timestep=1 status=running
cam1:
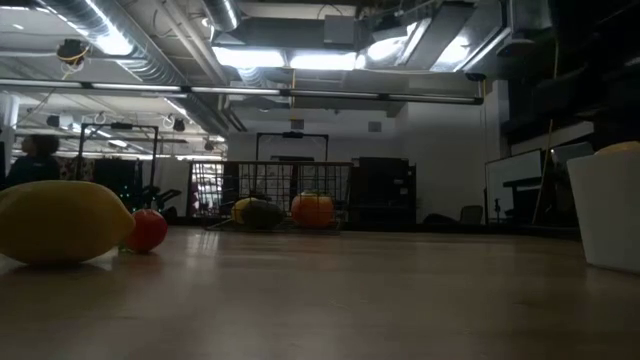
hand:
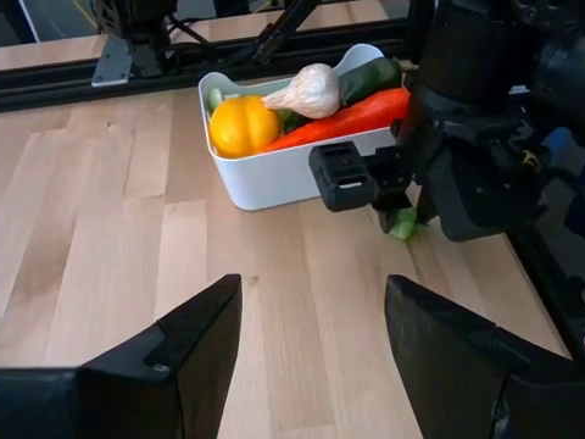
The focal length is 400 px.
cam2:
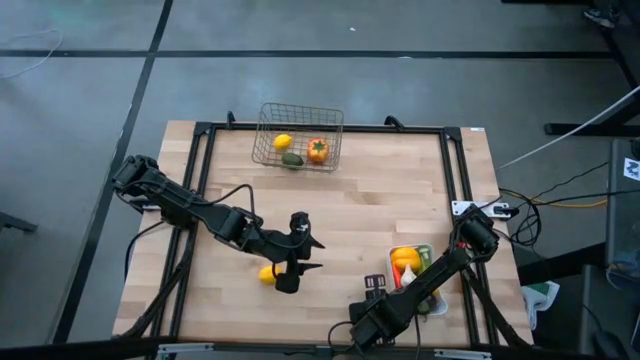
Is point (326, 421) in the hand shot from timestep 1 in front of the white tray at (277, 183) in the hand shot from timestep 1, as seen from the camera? Yes
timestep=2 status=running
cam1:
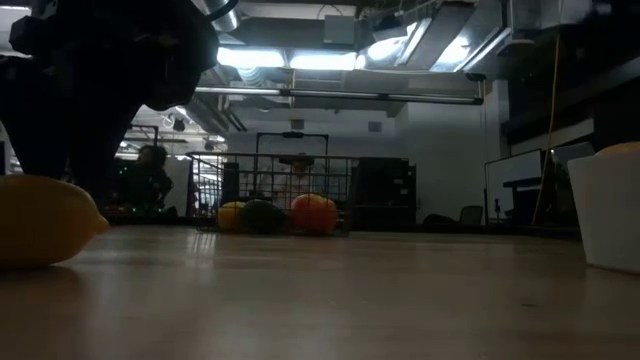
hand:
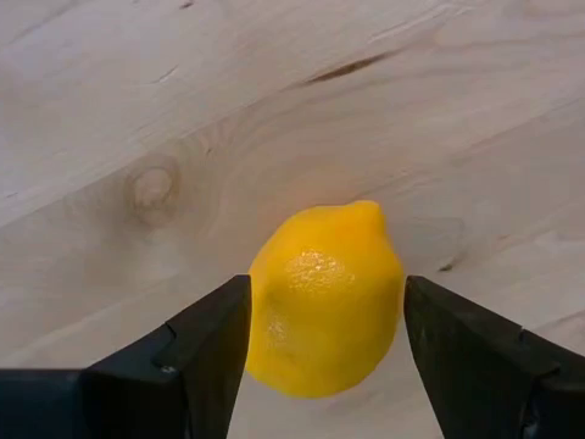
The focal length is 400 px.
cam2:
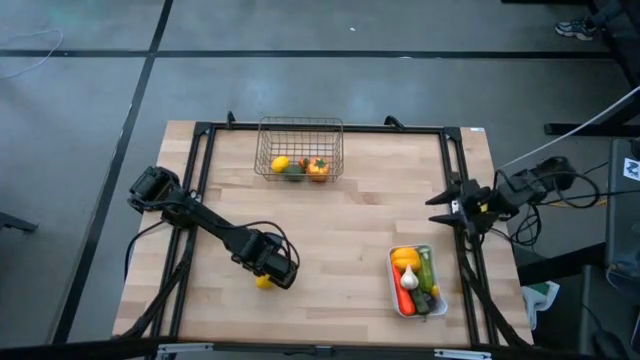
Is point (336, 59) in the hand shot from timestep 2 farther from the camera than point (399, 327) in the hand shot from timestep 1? Yes
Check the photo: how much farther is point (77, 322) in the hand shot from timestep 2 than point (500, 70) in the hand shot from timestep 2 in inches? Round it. Around 1 inch
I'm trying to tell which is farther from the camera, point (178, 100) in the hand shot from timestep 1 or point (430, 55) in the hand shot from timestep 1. Point (178, 100) in the hand shot from timestep 1
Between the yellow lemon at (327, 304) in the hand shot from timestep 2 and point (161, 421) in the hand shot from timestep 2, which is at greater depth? The yellow lemon at (327, 304) in the hand shot from timestep 2
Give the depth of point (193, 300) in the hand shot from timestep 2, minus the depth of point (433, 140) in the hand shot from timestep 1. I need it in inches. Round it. -4 inches
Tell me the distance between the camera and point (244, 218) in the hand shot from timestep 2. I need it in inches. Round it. Around 6 inches
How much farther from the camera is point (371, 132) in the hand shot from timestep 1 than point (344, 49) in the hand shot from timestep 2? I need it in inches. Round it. 9 inches
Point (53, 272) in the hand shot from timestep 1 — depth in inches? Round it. Around 15 inches
